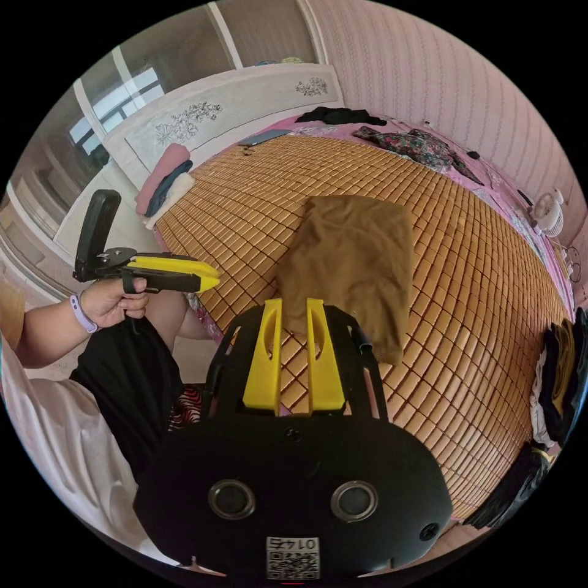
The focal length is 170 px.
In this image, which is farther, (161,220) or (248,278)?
(161,220)

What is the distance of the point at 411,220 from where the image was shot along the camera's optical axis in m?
0.303

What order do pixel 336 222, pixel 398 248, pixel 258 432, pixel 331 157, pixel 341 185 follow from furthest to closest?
pixel 331 157 > pixel 341 185 > pixel 336 222 > pixel 398 248 > pixel 258 432

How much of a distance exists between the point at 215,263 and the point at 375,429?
373 mm

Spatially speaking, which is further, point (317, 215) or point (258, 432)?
point (317, 215)

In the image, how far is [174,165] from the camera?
0.452 metres

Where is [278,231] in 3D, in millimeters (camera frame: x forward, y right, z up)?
(342, -29, 142)

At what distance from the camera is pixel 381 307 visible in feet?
0.782

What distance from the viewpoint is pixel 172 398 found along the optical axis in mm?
271

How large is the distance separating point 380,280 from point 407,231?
0.137 metres

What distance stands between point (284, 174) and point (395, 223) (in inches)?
14.67

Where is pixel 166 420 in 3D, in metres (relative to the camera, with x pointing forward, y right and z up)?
(0.232, -0.245, -0.234)

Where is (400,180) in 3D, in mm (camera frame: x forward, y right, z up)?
(369, 315, 347)

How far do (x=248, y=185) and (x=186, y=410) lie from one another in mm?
628

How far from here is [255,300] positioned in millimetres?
284

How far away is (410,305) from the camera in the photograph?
234mm

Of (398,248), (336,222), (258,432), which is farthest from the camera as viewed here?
(336,222)

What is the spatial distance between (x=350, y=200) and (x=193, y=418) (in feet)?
1.957

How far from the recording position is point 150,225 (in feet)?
1.753

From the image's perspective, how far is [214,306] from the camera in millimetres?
298

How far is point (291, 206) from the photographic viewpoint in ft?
1.222

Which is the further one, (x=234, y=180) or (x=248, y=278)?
(x=234, y=180)

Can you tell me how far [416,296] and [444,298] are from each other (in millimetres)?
61
